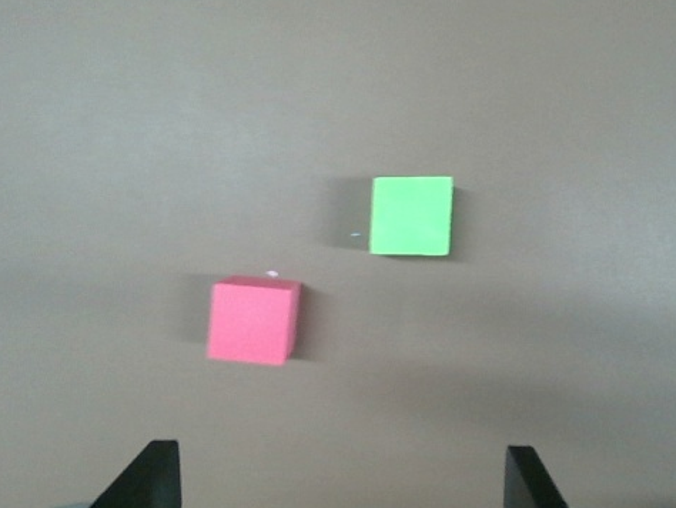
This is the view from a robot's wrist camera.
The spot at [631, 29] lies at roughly 463 mm from the camera.
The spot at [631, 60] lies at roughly 464 mm from the camera.
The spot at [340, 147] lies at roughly 482 mm from the camera.
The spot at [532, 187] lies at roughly 473 mm from the camera.
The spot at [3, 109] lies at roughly 498 mm from the camera.
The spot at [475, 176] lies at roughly 476 mm from the camera.
